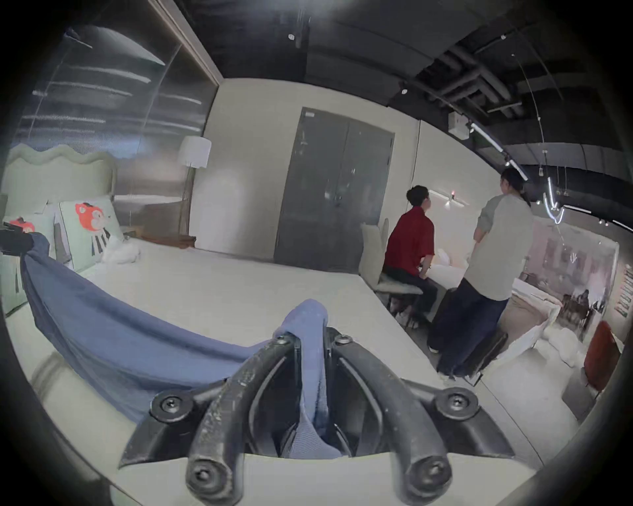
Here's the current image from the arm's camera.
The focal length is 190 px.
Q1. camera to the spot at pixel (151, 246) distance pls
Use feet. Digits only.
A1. 2.8

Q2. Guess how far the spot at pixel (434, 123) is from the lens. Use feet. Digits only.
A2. 7.6

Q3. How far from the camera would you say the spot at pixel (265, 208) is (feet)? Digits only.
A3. 8.0

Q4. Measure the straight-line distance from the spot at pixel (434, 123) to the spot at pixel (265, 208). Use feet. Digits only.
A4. 10.5

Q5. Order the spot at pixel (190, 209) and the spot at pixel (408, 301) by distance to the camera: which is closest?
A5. spot at pixel (408, 301)

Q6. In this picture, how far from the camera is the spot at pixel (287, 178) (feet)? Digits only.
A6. 7.8

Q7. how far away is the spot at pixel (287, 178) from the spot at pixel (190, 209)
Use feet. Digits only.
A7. 4.8

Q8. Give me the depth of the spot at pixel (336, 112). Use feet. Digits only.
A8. 7.2

